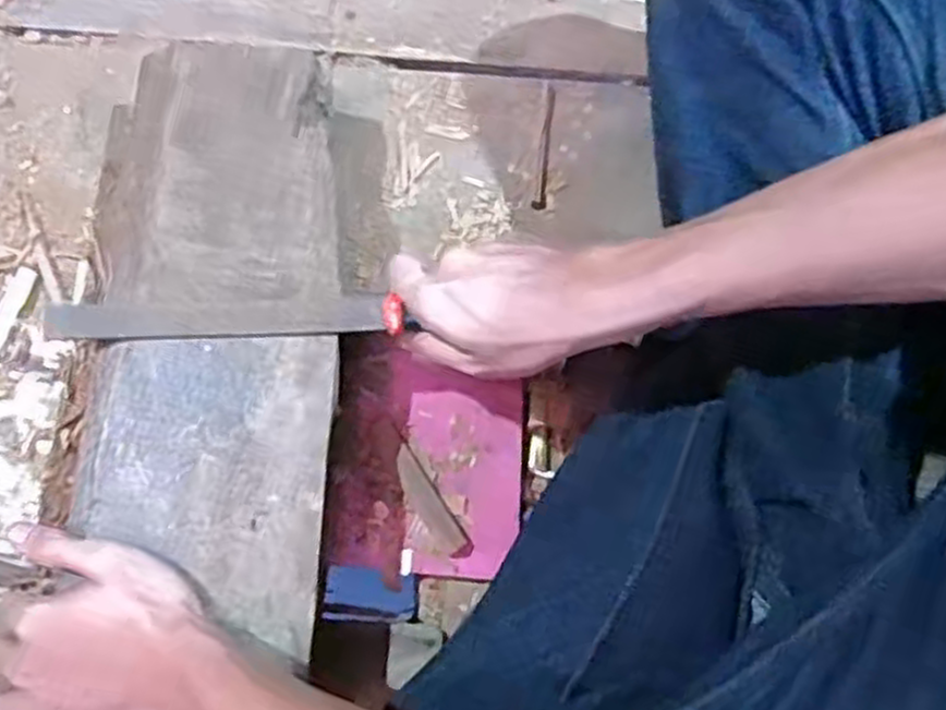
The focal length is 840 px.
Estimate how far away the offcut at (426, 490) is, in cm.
54.8
